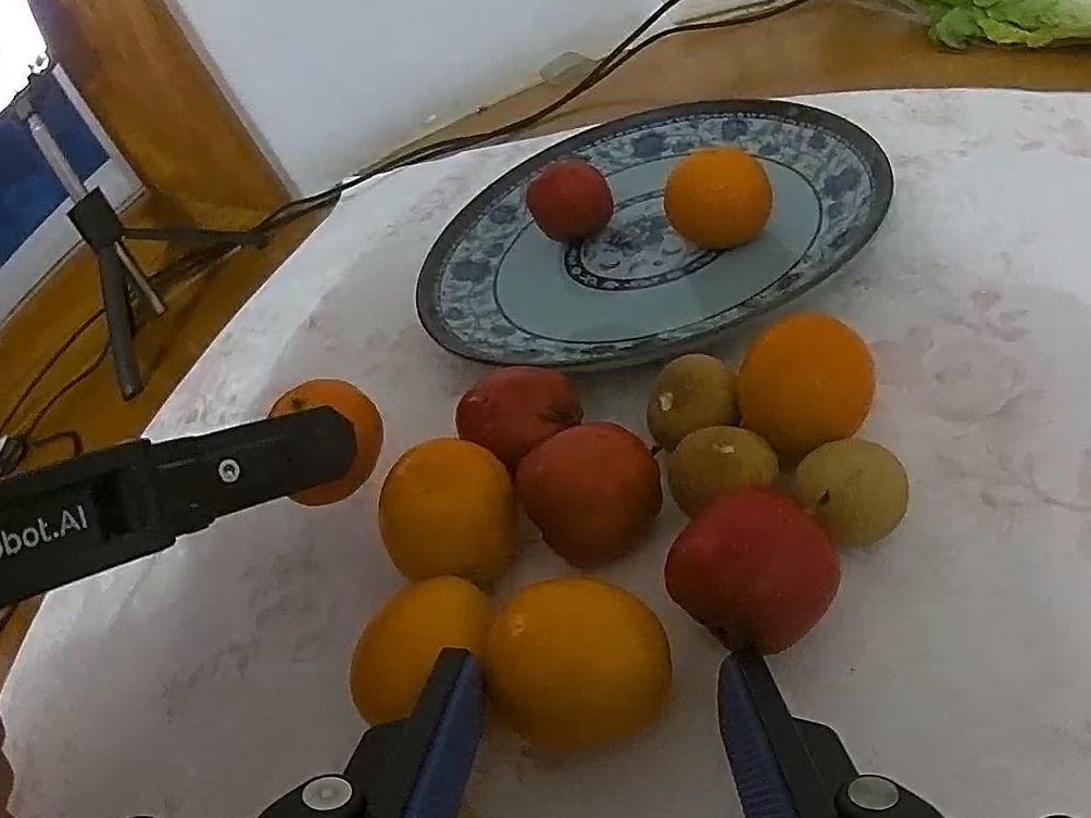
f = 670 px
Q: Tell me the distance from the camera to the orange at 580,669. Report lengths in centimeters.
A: ~11.8 centimeters.
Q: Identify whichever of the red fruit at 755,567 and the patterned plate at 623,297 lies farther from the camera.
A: The patterned plate.
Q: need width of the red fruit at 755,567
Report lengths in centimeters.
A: ~3.0 centimeters.
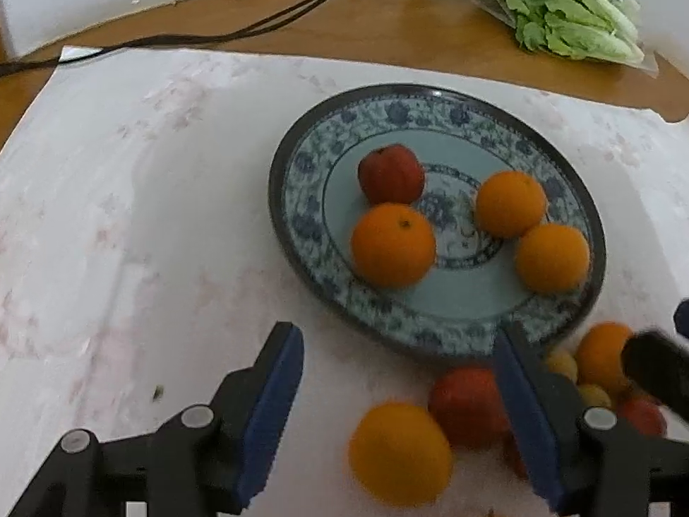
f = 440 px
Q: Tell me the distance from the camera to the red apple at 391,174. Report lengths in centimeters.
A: ~19.6 centimeters.
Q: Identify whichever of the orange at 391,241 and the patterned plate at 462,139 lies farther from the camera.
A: The patterned plate.
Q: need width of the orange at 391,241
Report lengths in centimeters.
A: ~3.4 centimeters.
